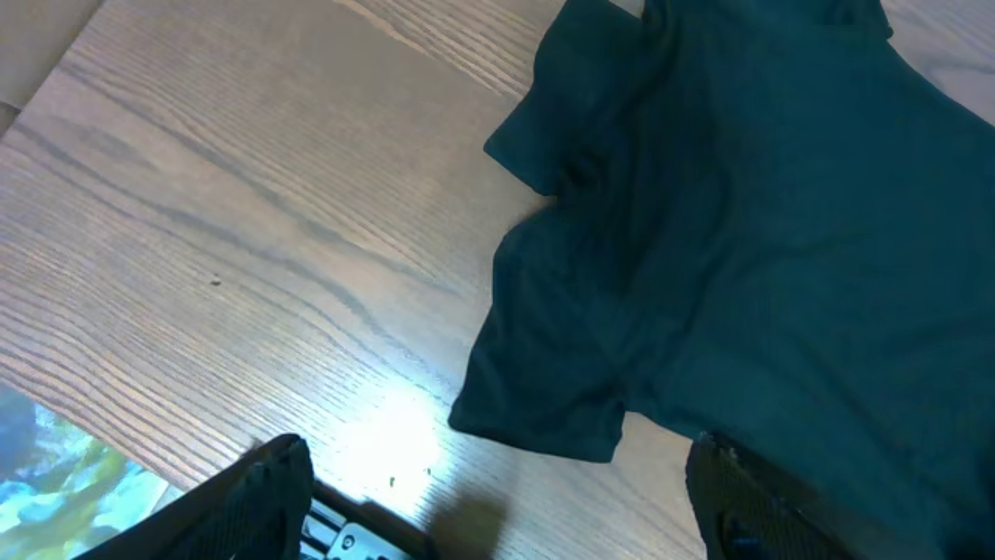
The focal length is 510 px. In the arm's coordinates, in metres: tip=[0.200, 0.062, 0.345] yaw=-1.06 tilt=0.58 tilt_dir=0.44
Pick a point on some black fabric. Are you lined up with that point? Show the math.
Black fabric: pixel (743, 282)
Where the gripper would land: (479, 367)
Error right in the picture ≈ 0.242 m
Error up in the picture ≈ 0.078 m
Picture right, in the arm's axes = (cos(yaw), sin(yaw)) = (cos(-1.06), sin(-1.06)) = (0.489, -0.872)
Picture up, in the arm's axes = (-sin(yaw), cos(yaw)) = (0.872, 0.489)
Move = error right × picture right + error up × picture up = 0.242 × (0.489, -0.872) + 0.078 × (0.872, 0.489) = (0.186, -0.173) m
New position = tip + move = (0.200, 0.062) + (0.186, -0.173) = (0.386, -0.111) m
Distance to move = √(0.186² + (-0.173)²) = 0.254 m
Lined up (within 0.02 m)? 0.254 ≥ 0.02, so no
